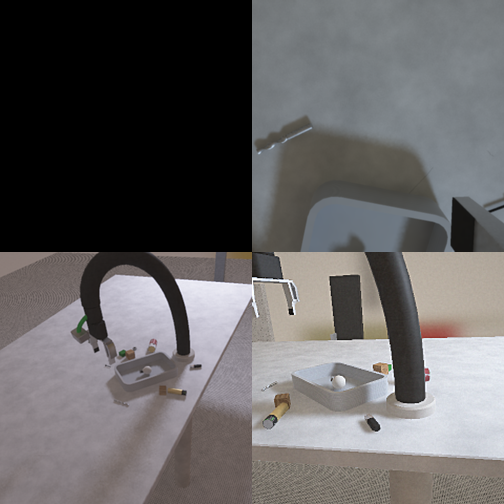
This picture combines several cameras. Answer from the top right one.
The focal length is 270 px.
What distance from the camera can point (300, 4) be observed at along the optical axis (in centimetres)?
23.4

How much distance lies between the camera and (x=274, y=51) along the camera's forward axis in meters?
0.239

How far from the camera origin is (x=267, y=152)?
0.259m

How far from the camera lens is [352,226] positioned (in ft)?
0.934

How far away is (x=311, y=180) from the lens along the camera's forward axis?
27.1cm

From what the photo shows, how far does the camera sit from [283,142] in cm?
25.8

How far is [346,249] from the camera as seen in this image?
289 millimetres

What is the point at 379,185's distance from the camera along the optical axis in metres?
0.282

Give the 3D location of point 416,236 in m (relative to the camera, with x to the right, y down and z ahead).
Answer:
(0.041, 0.121, 0.296)

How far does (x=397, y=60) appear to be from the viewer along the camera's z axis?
25.7 centimetres

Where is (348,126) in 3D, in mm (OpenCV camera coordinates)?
(-30, 1, 264)

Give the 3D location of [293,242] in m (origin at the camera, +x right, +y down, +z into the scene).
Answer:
(-0.093, 0.128, 0.283)
